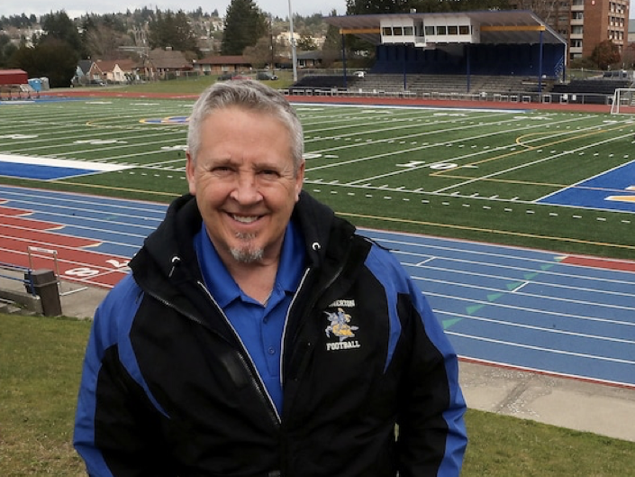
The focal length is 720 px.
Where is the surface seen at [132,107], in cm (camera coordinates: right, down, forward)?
(-1402, -994, 5504)

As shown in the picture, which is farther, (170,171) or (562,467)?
(170,171)

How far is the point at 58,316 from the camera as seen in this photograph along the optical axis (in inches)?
450

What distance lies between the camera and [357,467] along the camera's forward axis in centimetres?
212

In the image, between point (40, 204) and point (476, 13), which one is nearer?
point (40, 204)

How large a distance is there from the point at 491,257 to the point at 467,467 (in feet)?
29.7

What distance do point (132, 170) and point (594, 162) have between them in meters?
16.6

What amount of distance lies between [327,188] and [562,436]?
15118 mm

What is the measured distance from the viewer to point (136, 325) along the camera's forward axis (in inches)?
80.4

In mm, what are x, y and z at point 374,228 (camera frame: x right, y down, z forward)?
(1377, -240, 17290)

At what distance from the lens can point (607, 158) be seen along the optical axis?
88.2ft

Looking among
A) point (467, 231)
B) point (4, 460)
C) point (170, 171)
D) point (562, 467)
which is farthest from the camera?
point (170, 171)

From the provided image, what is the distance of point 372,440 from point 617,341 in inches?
370

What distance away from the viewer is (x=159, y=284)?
80.3 inches

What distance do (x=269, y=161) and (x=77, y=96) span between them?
76.5 metres

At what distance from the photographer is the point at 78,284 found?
13.6 metres

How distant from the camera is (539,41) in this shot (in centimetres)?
5841

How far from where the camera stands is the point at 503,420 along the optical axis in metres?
7.80

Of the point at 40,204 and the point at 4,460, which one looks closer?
the point at 4,460

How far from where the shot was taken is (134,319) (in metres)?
2.05

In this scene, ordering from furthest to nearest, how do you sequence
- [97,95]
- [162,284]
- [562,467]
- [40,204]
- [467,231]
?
1. [97,95]
2. [40,204]
3. [467,231]
4. [562,467]
5. [162,284]

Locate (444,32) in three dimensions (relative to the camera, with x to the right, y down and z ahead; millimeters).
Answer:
(10788, -17503, 60431)

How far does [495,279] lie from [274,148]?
11835mm
